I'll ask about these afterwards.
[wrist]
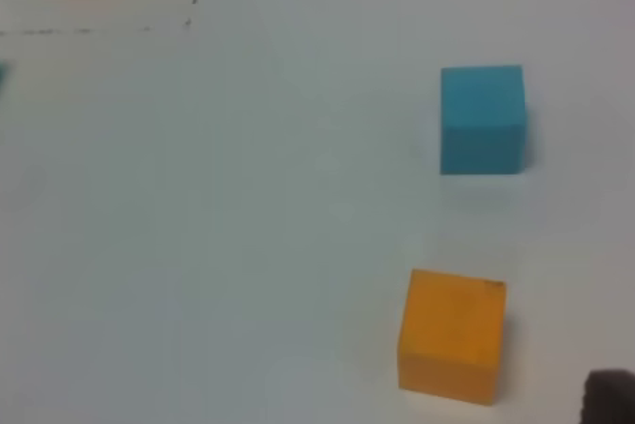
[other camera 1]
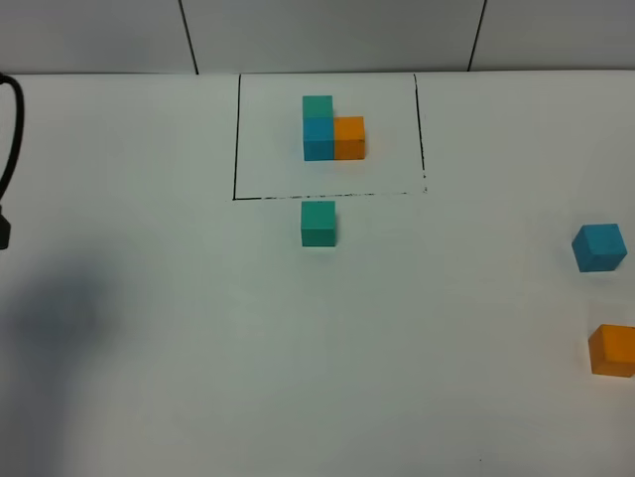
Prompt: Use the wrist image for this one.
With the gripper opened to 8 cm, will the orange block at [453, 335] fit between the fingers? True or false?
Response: True.

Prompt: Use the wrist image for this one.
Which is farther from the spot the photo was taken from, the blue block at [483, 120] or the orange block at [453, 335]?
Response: The blue block.

